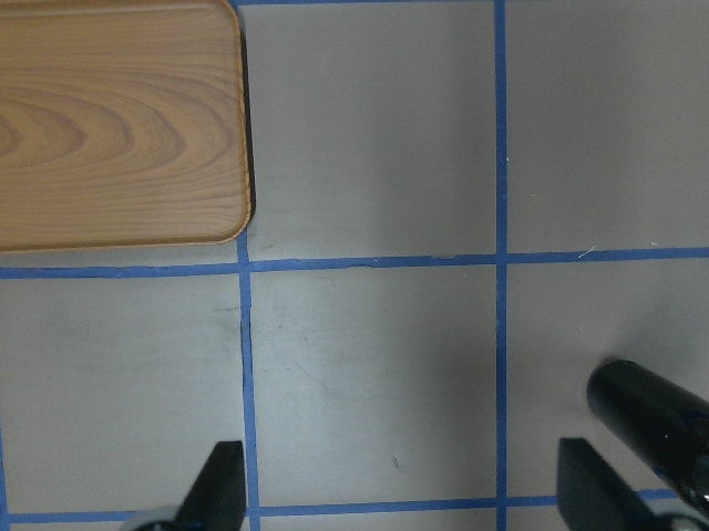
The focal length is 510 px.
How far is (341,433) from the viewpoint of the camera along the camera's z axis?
49.3cm

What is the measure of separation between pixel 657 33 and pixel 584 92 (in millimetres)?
86

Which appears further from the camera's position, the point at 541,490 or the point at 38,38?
the point at 541,490

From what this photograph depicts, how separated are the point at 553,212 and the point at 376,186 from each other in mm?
168

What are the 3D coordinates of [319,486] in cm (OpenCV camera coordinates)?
(-3.9, 21.5, 49.6)

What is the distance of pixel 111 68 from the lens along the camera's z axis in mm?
458

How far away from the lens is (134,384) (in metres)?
0.485

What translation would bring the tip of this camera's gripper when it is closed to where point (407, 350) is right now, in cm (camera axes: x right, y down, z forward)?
(3.3, 2.3, 32.7)

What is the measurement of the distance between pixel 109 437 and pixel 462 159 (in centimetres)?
42.6

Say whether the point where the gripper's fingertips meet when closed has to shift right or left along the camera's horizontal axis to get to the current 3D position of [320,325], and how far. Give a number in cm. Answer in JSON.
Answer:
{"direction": "left", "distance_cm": 4.8}

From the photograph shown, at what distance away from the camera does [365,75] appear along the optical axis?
1.530ft

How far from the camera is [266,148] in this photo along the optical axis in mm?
470

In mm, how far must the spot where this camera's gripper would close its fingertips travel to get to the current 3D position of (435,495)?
383

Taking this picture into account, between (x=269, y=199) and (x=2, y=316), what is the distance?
10.77 inches

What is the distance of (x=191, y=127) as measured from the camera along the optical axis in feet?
1.523

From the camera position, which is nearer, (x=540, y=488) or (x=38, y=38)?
(x=38, y=38)

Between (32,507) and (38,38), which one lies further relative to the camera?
(32,507)

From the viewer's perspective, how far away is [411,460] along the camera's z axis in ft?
1.628

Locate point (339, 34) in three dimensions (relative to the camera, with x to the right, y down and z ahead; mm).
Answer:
(-18, -208, 463)

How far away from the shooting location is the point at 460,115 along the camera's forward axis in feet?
1.545

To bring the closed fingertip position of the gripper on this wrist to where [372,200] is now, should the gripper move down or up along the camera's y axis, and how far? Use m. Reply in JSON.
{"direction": "up", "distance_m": 0.118}

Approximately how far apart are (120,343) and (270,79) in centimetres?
28.3

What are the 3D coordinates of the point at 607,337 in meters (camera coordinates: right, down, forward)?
(0.238, 0.071, 0.492)

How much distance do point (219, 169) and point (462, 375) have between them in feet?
0.978

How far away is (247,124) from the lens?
1.532 feet
